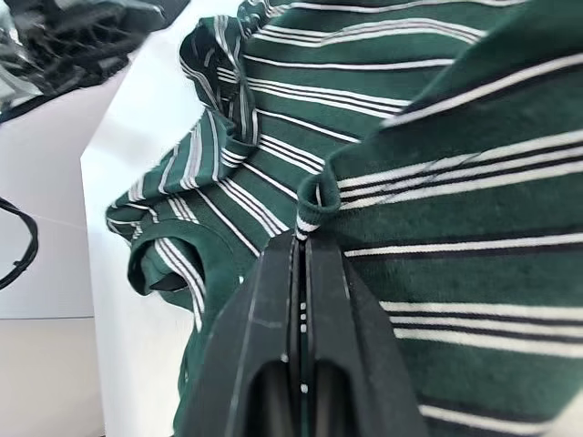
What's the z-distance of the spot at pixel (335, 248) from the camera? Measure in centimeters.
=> 9 centimeters from the camera.
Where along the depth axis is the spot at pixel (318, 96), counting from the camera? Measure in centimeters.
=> That's 15 centimeters.
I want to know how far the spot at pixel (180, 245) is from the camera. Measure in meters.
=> Maybe 0.17 meters.
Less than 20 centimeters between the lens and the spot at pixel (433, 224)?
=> yes
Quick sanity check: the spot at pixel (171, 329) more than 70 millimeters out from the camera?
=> yes
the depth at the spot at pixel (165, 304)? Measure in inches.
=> Approximately 8 inches.
